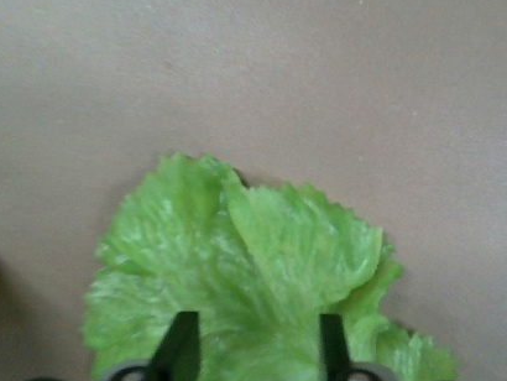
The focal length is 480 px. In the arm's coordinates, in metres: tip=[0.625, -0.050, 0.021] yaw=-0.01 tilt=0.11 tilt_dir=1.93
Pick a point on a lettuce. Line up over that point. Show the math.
Lettuce: at (262, 259)
Going straight down, the gripper lands at: (264, 330)
Error right in the image: about 0.001 m
Error up in the image: about 0.026 m
Image right, in the arm's axes = (cos(yaw), sin(yaw)) = (cos(-0.01), sin(-0.01)) = (1.000, -0.010)
Image up, in the arm's axes = (-sin(yaw), cos(yaw)) = (0.010, 1.000)
Move = error right * image right + error up * image up = 0.001 * (1.000, -0.010) + 0.026 * (0.010, 1.000) = (0.001, 0.026) m
Target = tip + move = (0.625, -0.050) + (0.001, 0.026) = (0.626, -0.024) m
Distance to move = sqrt(0.001^2 + 0.026^2) = 0.026 m
Lined up before the move (within 0.02 m)? 0.026 >= 0.02, so no
